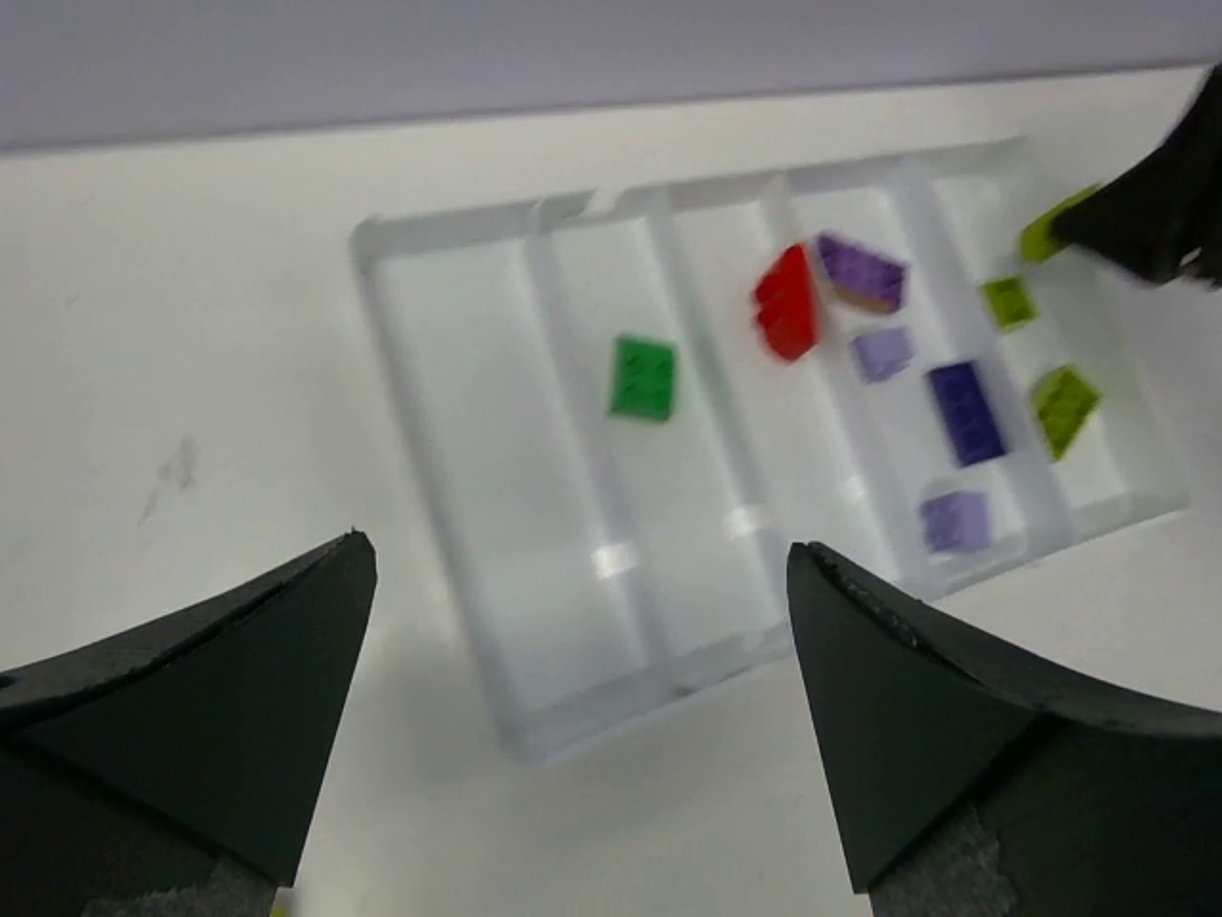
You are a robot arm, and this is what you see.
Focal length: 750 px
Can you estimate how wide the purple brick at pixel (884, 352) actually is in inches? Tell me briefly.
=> About 1.4 in across.
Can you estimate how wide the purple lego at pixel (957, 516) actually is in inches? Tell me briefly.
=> About 1.3 in across.
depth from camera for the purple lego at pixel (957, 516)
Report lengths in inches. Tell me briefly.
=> Around 16.4 in.
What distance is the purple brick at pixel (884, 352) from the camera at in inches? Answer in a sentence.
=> It's 16.9 in away.
